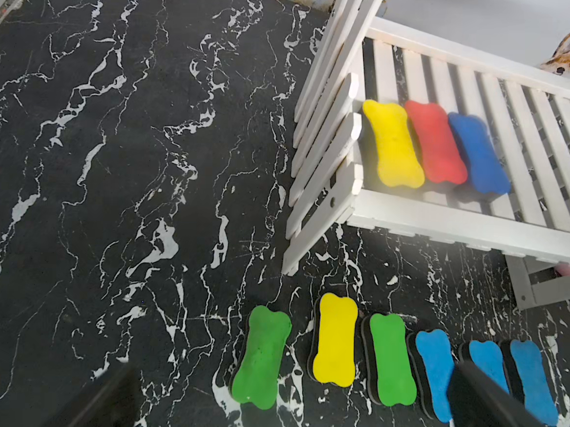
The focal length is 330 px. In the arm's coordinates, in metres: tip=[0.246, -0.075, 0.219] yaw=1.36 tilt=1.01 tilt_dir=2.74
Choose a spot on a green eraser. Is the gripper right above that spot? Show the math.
Green eraser: pixel (261, 357)
Where the gripper would land: (225, 387)
Gap right in the image ≈ 0.025 m
Gap up in the image ≈ 0.021 m
Image right, in the arm's axes = (cos(yaw), sin(yaw)) = (cos(1.36), sin(1.36)) = (0.209, 0.978)
Image up, in the arm's axes = (-sin(yaw), cos(yaw)) = (-0.978, 0.209)
Move = gap right × image right + gap up × image up = 0.025 × (0.209, 0.978) + 0.021 × (-0.978, 0.209) = (-0.015, 0.029) m
Target = tip + move = (0.246, -0.075) + (-0.015, 0.029) = (0.231, -0.046) m
Distance to move = √((-0.015)² + 0.029²) = 0.033 m
Lined up (within 0.02 m)? 0.033 ≥ 0.02, so no
